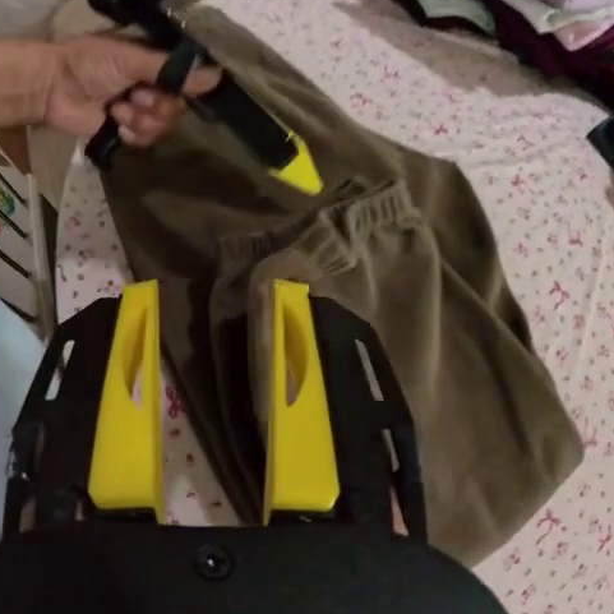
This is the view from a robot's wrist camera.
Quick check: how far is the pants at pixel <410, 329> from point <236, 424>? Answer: Estimated: 14.0 cm.
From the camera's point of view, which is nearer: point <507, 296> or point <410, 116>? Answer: Looks like point <507, 296>.
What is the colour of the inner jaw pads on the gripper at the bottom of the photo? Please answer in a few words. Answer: Bright yellow
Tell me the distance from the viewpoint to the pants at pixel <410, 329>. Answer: Looks like 26.3 cm.
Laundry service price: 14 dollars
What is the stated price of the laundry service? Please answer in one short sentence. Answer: The laundry service costs 14 dollars.
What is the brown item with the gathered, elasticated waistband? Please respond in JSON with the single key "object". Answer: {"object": "pants"}
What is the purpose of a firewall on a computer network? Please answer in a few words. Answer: Blocking unauthorised network traffic
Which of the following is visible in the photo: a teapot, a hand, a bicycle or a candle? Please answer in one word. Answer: Hand
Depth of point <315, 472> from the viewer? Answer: 6.8 cm from the camera.
